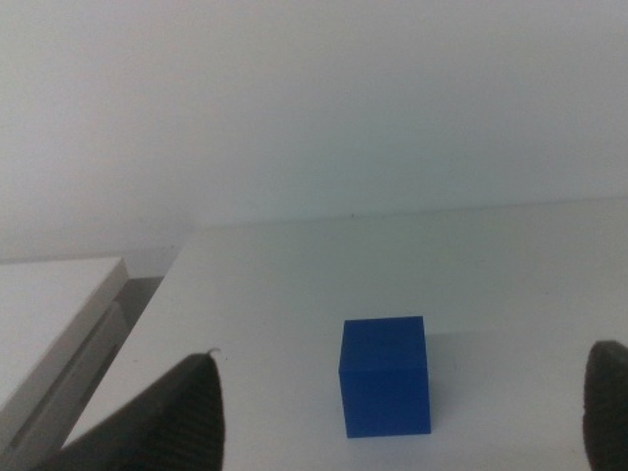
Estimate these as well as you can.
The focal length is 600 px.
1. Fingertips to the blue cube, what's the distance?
229 millimetres.
